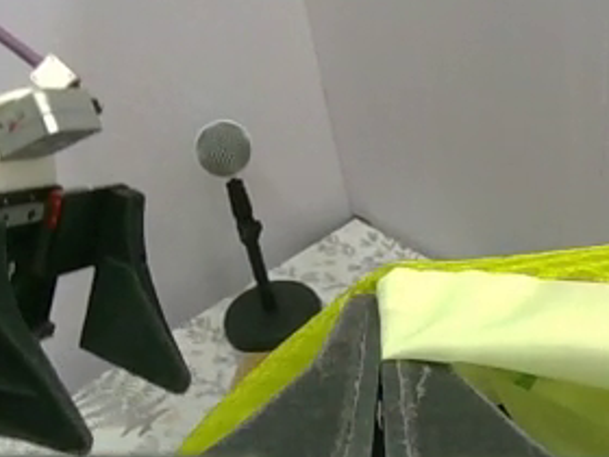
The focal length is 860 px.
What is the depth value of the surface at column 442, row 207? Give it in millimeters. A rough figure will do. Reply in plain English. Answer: About 991 mm from the camera.
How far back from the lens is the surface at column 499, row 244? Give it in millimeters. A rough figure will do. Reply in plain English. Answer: It's about 935 mm away.
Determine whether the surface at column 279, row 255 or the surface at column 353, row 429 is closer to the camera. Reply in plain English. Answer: The surface at column 353, row 429, by the look of it.
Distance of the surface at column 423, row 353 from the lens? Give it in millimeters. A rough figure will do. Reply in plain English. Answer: It's 114 mm away.
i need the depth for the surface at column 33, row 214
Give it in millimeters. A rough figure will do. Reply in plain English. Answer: Around 466 mm.
